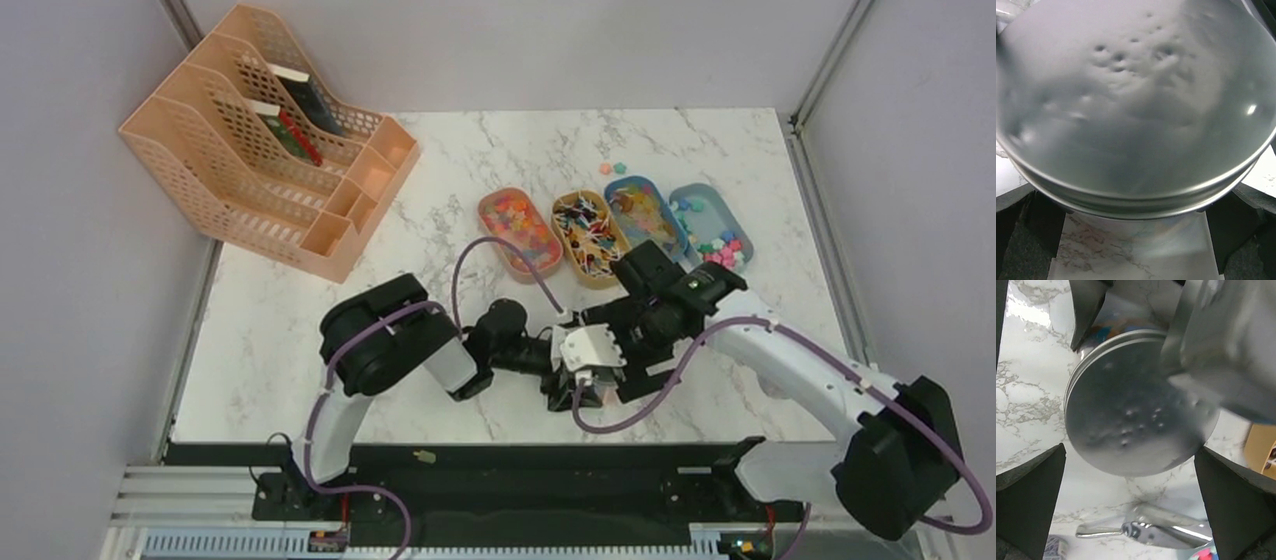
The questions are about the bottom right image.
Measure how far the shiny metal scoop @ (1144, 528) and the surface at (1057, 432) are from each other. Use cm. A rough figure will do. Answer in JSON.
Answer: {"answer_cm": 17}
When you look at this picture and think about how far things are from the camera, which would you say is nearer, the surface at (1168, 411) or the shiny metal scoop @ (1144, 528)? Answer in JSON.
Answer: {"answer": "surface at (1168, 411)"}
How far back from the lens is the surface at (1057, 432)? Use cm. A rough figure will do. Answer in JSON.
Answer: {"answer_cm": 23}
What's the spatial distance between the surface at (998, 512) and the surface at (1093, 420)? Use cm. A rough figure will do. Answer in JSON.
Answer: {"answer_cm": 6}
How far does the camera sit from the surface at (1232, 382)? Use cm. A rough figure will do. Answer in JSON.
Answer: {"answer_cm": 4}
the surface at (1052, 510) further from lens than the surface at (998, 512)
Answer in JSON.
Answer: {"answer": true}
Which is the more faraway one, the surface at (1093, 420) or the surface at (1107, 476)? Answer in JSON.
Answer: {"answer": "surface at (1107, 476)"}
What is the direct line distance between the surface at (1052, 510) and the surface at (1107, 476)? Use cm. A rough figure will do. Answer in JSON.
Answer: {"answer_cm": 15}
